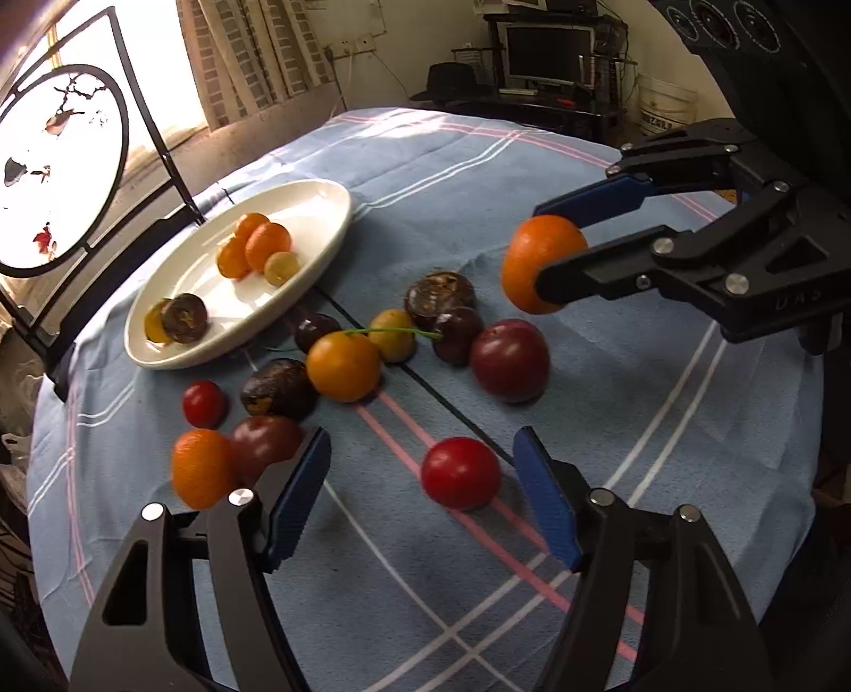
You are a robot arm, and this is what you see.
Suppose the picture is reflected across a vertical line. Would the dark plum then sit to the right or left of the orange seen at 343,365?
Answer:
left
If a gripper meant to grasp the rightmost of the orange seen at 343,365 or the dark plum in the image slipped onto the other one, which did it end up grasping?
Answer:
the orange
